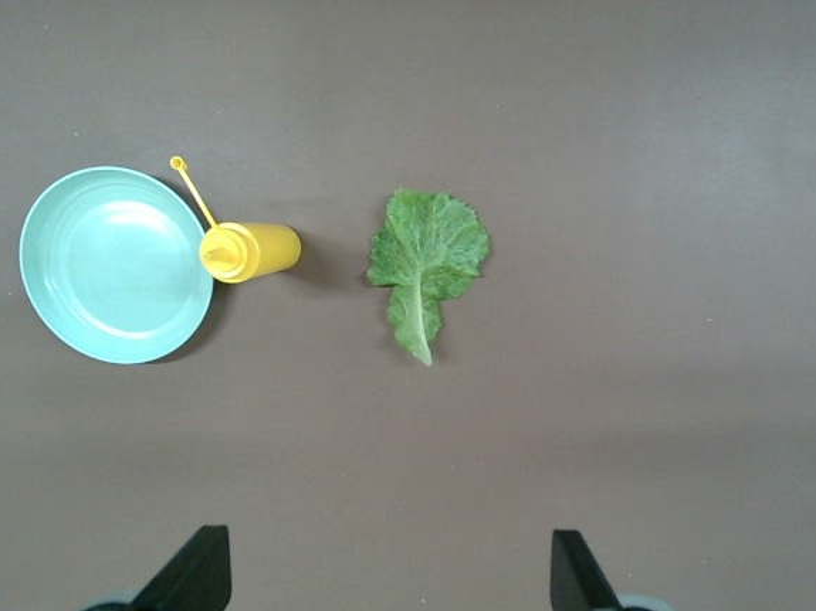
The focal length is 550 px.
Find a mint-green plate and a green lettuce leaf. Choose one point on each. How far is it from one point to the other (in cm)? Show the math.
Mint-green plate: pixel (114, 264), depth ≈ 57.1 cm
Green lettuce leaf: pixel (426, 261), depth ≈ 55.2 cm
Offset in the image plane ≈ 32.7 cm
Depth offset = 57.1 − 55.2 = 1.9 cm
Straight-line distance = √(offset in the image plane² + depth offset²) = √(32.7² + 1.9²) = 32.8 cm
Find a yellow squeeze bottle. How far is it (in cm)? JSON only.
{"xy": [251, 254], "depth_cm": 43.0}
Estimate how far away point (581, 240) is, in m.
0.559
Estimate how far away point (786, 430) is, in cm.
59.0
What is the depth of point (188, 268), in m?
0.568
